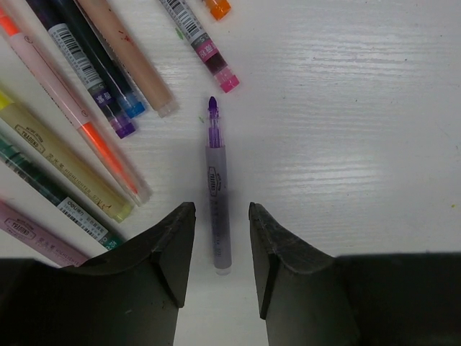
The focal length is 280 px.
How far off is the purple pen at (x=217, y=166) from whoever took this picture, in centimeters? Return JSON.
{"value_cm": 15.4}
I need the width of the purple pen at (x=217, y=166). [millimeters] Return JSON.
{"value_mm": 10}
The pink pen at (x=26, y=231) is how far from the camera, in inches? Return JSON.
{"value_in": 6.3}
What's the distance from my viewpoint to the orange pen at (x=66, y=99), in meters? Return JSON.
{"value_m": 0.139}
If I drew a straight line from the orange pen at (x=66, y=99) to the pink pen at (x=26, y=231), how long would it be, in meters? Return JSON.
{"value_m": 0.081}
